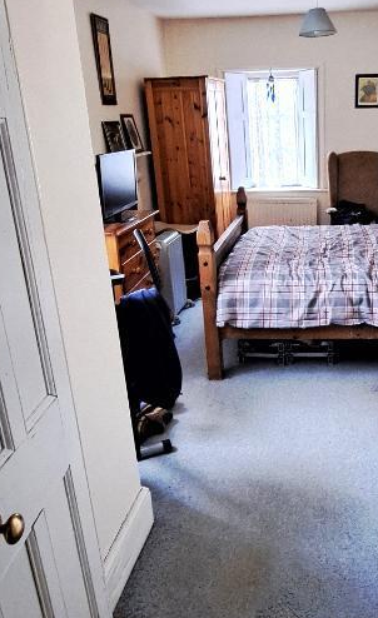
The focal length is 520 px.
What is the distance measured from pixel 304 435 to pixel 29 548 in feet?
5.80

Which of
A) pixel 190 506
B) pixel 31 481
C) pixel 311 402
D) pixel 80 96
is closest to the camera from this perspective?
pixel 31 481

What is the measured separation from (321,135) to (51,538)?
5343 mm

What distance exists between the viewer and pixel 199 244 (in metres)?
3.14

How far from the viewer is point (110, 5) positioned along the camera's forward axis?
4.26m

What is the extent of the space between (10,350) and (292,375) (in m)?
2.41

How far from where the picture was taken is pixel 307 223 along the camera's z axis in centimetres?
593

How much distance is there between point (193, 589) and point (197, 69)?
5.30 metres

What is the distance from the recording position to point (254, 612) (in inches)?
70.3

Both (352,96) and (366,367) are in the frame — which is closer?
(366,367)

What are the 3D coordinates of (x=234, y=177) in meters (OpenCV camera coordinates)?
(0.56, -1.56, 6.03)

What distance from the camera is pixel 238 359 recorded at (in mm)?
3525

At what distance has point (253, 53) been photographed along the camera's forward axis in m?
5.57

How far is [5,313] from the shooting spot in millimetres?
1155

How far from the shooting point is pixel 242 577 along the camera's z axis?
1.93 metres

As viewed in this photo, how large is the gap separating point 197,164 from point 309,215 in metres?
1.69

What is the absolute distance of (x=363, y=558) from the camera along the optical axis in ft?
6.31

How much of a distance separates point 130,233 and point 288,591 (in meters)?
2.53

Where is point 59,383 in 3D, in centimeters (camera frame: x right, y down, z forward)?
(-32, 19, 139)

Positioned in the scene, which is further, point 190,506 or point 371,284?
point 371,284

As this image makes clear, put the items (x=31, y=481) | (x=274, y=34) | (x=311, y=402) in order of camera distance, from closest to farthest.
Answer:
1. (x=31, y=481)
2. (x=311, y=402)
3. (x=274, y=34)

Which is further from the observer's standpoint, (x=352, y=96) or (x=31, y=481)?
(x=352, y=96)

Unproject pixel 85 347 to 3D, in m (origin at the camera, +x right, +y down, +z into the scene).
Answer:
(-0.31, 0.12, 1.72)
